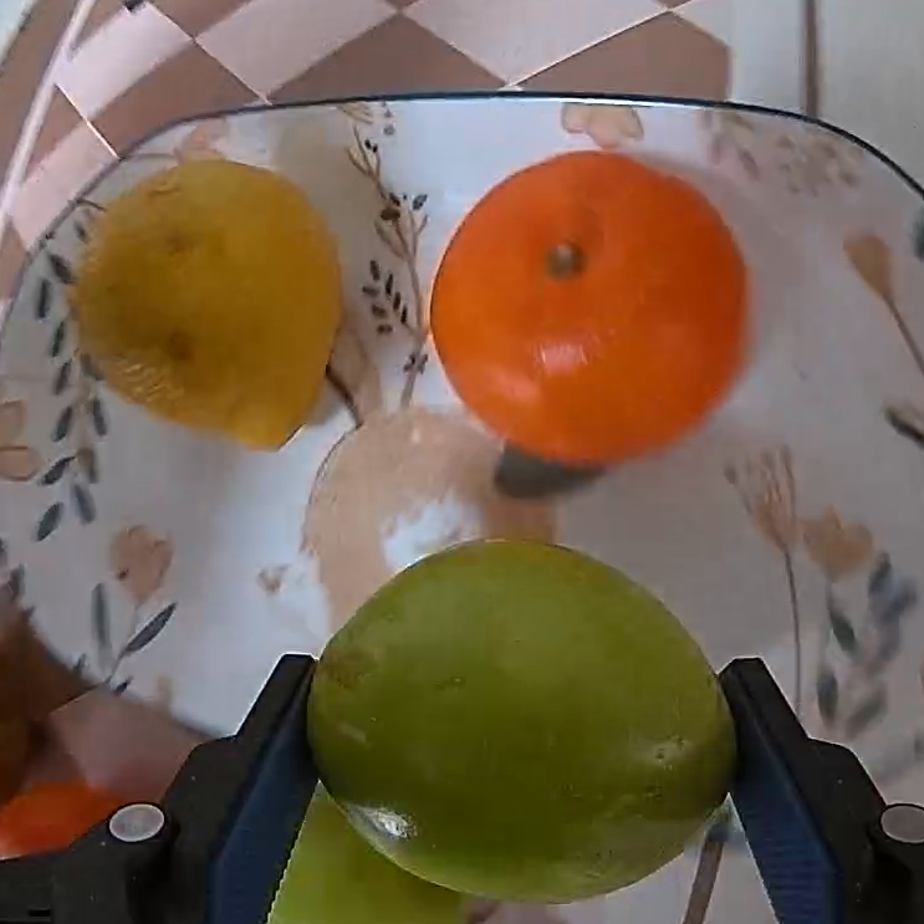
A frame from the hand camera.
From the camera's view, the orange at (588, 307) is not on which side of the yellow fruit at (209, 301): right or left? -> Left.
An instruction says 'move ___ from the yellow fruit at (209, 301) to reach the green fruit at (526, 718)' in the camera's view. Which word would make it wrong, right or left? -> Left.
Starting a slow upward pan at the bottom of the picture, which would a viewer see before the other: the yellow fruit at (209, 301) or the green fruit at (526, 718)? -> The green fruit.
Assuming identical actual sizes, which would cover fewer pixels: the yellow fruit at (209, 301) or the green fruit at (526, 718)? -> The yellow fruit.
